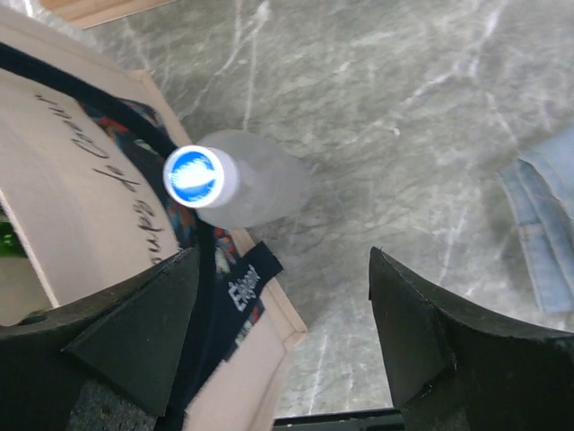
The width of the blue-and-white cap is 35 mm.
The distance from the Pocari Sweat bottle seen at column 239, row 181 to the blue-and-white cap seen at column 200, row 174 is 25 mm.
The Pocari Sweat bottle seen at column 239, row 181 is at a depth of 187 mm.
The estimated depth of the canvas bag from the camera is 242 mm.
